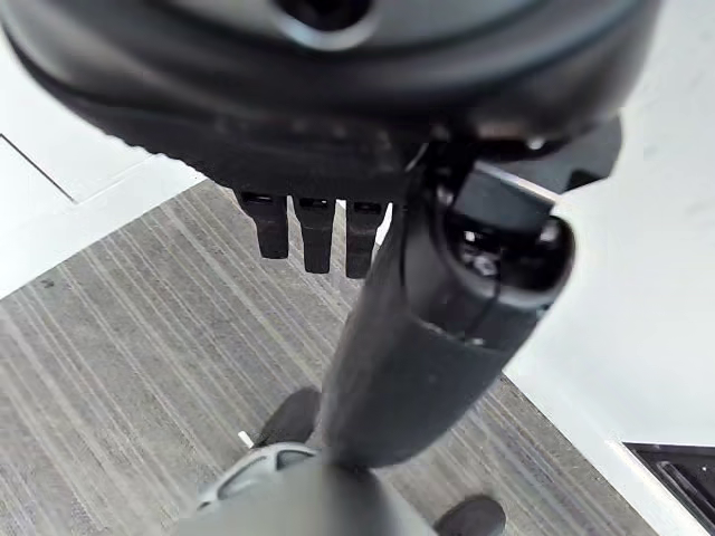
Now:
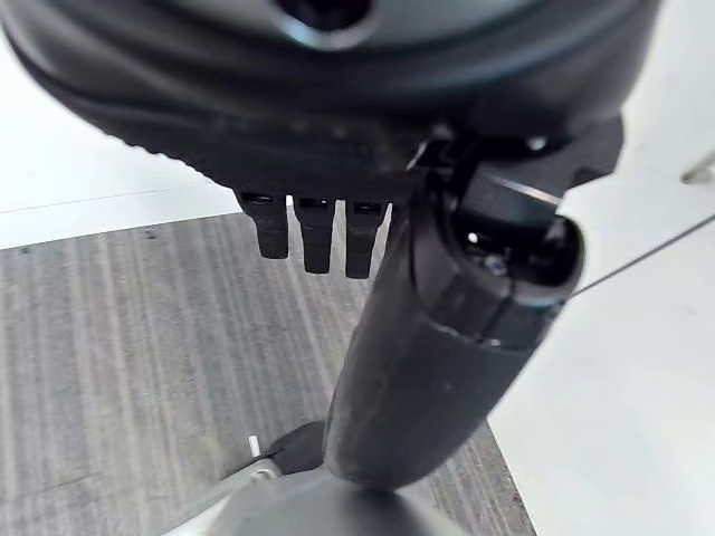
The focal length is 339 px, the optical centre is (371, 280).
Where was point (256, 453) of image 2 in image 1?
[250, 445]
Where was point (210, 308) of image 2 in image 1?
[145, 333]
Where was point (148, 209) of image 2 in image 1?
[29, 260]
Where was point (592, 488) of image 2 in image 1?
[555, 342]
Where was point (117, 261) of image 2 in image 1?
[26, 326]
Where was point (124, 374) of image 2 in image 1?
[86, 430]
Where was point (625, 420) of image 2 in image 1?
hidden
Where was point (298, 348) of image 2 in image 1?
[252, 334]
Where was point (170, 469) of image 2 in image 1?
[172, 494]
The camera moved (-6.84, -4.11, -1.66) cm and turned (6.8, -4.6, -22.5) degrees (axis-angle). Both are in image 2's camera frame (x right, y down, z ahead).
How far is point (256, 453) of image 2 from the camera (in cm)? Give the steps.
Same point in image 1: (250, 445)
Lens distortion: small
Corrected for the turn = (250, 445) rotated by (-6.8, 4.6, 22.5) degrees = (211, 434)
Shift in x = 211 - 256 = -45 px
Pixels from centre = 211 - 371 = -160 px
Depth = (focal length * move right - pixels from centre * move ahead) / shift = (339 * (-6.84) - (-160) * (-1.66)) / (-45) = (-2318.76 - 265.6) / (-45) = -2584.36 / (-45) = 57.4 cm
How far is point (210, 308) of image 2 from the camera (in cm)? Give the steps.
Same point in image 1: (145, 333)
Lens distortion: small
Corrected for the turn = (145, 333) rotated by (-6.8, 4.6, 22.5) degrees = (169, 288)
Shift in x = 169 - 210 = -41 px
Pixels from centre = 169 - 371 = -202 px
Depth = (focal length * move right - pixels from centre * move ahead) / shift = (339 * (-6.84) - (-202) * (-1.66)) / (-41) = (-2318.76 - 335.32) / (-41) = -2654.08 / (-41) = 64.7 cm
